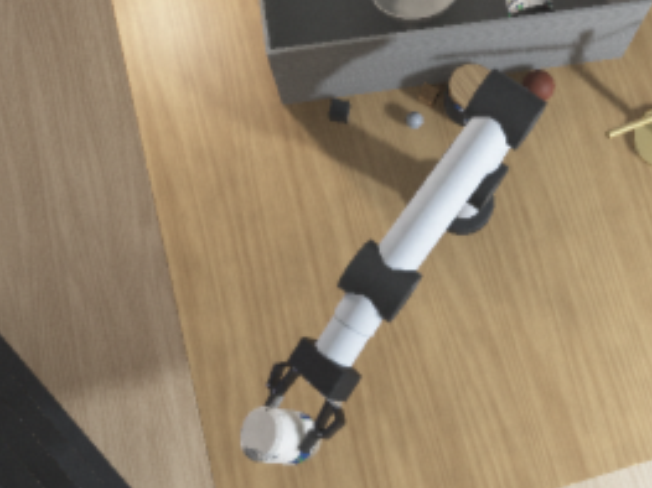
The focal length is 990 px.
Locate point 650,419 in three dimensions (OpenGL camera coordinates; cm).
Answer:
(52.0, -28.4, -154.6)

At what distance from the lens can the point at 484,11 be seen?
67.19 inches

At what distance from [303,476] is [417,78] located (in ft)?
2.200

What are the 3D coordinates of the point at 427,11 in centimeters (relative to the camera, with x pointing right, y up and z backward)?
(17.2, 39.7, -165.8)

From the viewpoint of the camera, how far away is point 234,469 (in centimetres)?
157.8

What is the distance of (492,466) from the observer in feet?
5.083

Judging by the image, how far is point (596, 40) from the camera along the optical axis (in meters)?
1.586

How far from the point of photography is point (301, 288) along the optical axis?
162.9 cm

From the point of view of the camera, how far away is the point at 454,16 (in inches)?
67.24

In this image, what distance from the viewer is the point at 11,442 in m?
2.020

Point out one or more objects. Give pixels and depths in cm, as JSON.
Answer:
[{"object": "jar", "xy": [276, 434], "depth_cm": 134.2}]

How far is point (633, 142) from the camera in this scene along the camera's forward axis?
5.350 feet
